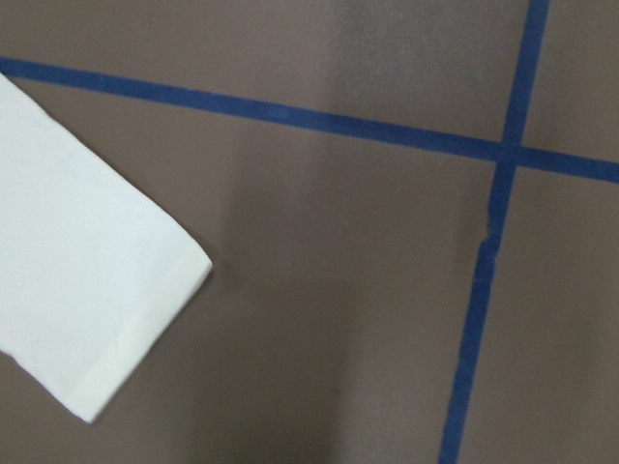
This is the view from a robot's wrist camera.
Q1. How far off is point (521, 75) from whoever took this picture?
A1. 22.9 centimetres.

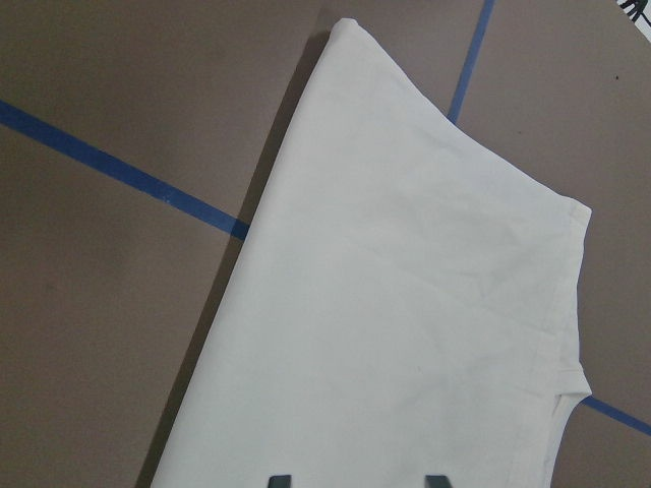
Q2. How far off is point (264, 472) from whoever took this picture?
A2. 27.4 centimetres.

